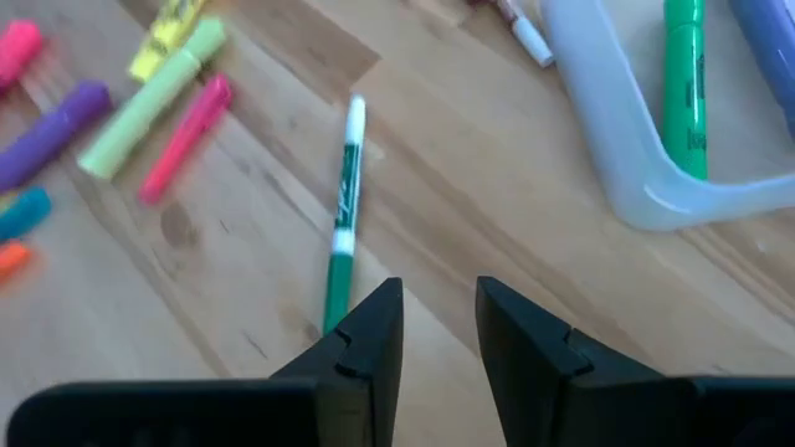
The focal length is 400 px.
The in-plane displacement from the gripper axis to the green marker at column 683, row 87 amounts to 120 mm right and 50 mm up.
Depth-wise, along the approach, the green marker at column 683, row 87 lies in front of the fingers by 103 mm.
